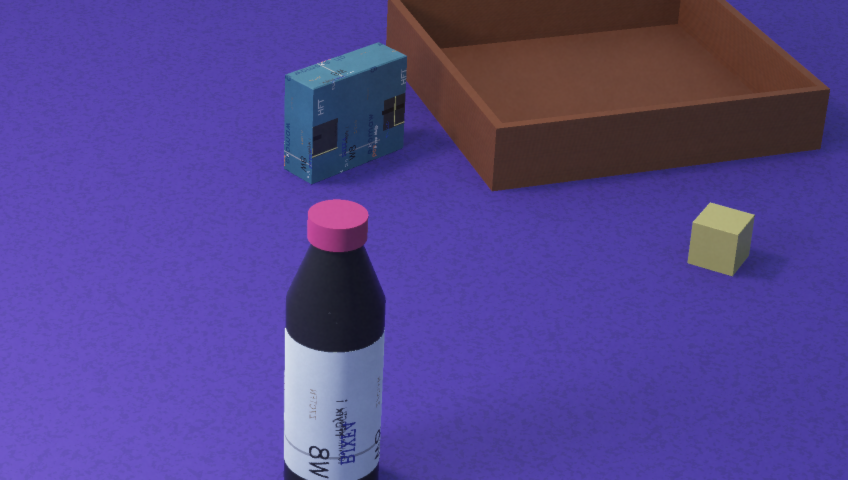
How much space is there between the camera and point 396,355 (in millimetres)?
1164

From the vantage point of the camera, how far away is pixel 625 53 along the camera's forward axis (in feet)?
5.08

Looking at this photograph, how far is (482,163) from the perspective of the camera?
1357mm

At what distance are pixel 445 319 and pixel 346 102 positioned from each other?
20.5cm

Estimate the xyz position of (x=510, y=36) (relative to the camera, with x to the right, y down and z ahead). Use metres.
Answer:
(0.068, -0.161, 1.555)

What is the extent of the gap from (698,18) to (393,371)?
542mm

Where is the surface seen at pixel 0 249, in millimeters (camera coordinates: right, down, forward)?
(-269, 6, 1250)

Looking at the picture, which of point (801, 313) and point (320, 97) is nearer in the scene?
point (801, 313)

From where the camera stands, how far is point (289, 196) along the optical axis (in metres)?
1.33

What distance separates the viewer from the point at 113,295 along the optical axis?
3.963 feet

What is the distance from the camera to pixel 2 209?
1.29 m

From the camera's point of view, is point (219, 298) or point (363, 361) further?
point (219, 298)

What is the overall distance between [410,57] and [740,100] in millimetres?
254

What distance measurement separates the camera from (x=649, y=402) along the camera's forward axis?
1133 mm

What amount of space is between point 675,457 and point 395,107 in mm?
388

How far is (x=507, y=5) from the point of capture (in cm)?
154.1

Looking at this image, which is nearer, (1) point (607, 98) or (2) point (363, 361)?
(2) point (363, 361)
